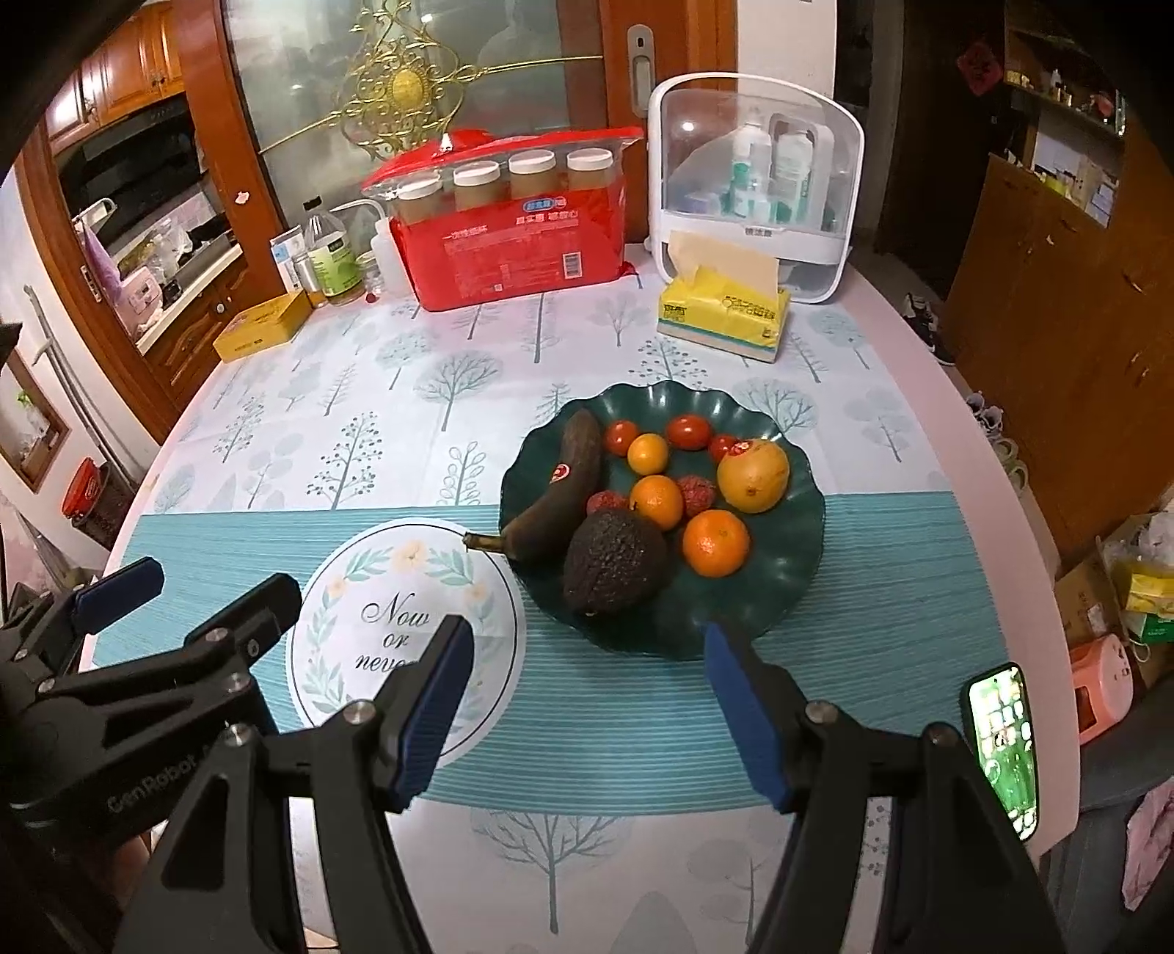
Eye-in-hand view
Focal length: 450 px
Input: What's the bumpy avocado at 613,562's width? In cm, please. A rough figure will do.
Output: 6 centimeters
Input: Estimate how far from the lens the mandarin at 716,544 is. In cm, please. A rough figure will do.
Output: 28 centimeters
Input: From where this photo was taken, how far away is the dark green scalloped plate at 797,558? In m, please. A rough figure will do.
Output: 0.28 meters
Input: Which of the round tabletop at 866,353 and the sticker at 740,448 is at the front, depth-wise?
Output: the sticker
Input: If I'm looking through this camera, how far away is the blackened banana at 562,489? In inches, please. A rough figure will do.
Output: 12 inches
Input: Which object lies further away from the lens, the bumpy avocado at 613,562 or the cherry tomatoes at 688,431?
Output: the cherry tomatoes
